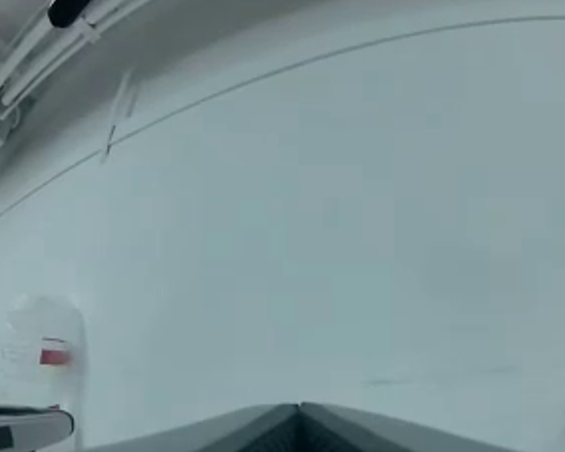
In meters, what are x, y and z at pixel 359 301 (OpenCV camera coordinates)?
(0.175, 0.172, 0.658)

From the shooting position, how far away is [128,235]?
1.080m

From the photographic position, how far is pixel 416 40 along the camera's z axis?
0.887m

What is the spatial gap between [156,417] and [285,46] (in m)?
1.396

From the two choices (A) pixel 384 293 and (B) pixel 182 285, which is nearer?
(A) pixel 384 293

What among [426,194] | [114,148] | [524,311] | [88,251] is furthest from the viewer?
[114,148]

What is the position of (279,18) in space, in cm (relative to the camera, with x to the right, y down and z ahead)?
(-2.2, -95.0, 125.7)

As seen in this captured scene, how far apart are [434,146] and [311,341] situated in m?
0.586

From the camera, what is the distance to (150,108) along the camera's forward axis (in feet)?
4.488

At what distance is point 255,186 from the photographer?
2.983 ft

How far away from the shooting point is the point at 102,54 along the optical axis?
6.840ft

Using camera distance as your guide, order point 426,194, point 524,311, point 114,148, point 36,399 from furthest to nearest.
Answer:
point 114,148, point 36,399, point 426,194, point 524,311

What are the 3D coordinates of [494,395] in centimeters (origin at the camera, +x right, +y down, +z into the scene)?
(42.5, 33.3, 46.6)

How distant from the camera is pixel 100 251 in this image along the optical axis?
44.21 inches

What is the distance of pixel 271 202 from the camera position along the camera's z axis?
861 mm

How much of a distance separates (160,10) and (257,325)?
238.3 centimetres

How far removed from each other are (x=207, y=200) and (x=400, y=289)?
2.130 feet

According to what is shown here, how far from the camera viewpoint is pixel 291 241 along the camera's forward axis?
787 millimetres

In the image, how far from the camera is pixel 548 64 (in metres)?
0.670

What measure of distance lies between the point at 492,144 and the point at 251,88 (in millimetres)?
840

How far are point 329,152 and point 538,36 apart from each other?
81.7cm

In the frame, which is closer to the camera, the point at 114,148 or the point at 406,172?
the point at 406,172

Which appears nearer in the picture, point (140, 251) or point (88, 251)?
point (140, 251)
